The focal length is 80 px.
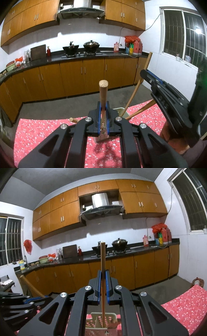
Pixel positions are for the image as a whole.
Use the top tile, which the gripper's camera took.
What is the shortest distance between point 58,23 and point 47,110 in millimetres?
1667

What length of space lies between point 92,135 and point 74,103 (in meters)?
1.376

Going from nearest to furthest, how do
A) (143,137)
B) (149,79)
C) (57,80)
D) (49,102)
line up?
1. (143,137)
2. (149,79)
3. (57,80)
4. (49,102)

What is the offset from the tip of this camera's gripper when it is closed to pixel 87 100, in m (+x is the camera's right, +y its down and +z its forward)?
(-0.281, 0.264, 1.283)

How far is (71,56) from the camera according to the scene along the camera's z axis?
115.7 centimetres

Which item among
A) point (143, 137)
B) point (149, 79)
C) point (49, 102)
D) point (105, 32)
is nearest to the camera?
point (143, 137)

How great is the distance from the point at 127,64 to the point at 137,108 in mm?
1232

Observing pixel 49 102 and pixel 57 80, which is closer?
pixel 57 80

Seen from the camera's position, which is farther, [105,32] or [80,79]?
[105,32]

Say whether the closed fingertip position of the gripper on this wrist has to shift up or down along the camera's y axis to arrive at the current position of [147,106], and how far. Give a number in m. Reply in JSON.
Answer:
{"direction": "down", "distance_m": 0.022}

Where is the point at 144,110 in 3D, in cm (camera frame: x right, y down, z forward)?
(10.7, 6.7, 18.1)

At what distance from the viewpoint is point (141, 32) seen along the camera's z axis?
159.6cm

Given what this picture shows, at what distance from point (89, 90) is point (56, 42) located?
1.256m

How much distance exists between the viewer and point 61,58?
1.078m

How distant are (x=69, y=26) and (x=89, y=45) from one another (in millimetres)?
692

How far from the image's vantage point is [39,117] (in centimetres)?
91.2

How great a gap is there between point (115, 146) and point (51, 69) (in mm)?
1268

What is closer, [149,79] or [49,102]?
[149,79]

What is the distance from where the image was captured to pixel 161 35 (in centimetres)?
114.2

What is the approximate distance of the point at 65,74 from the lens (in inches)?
46.47

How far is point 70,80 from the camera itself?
1271 mm

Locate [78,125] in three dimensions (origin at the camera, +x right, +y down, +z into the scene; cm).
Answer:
(-2.6, 4.3, 7.2)

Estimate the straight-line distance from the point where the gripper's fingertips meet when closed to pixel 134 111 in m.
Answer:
0.392

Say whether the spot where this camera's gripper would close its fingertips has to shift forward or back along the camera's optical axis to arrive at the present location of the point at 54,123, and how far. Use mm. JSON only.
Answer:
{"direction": "forward", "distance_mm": 193}

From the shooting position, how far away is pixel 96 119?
0.086 metres

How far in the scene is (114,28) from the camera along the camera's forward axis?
5.154ft

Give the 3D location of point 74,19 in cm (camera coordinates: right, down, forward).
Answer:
(-60.6, -139.2, 117.9)
